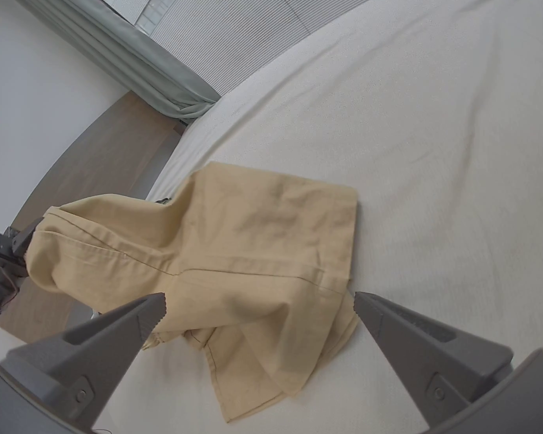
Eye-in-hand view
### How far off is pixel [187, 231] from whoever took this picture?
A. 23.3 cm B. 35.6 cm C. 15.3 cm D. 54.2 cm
A. 23.3 cm

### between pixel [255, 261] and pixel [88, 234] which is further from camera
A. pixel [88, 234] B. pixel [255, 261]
A. pixel [88, 234]

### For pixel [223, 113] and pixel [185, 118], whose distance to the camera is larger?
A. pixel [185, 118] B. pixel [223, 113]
A. pixel [185, 118]

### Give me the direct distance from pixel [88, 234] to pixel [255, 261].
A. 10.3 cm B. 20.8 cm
B. 20.8 cm

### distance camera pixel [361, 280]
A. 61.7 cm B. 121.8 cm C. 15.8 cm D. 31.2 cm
C. 15.8 cm

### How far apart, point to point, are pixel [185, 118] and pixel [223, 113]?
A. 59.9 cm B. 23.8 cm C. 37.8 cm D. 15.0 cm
A. 59.9 cm

